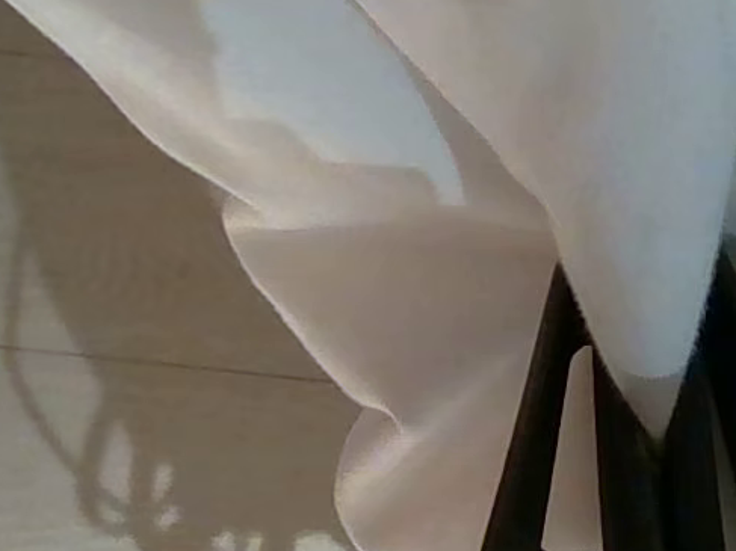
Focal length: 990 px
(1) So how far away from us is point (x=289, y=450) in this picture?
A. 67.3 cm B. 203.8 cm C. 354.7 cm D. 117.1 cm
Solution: A. 67.3 cm
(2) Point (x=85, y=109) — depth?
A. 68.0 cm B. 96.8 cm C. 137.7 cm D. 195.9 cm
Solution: A. 68.0 cm
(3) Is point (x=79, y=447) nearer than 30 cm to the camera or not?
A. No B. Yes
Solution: A. No
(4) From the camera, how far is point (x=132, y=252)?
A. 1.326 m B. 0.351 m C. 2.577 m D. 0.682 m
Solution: D. 0.682 m
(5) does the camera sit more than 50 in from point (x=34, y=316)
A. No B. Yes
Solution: A. No
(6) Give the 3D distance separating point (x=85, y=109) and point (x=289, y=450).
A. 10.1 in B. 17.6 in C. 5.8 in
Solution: A. 10.1 in
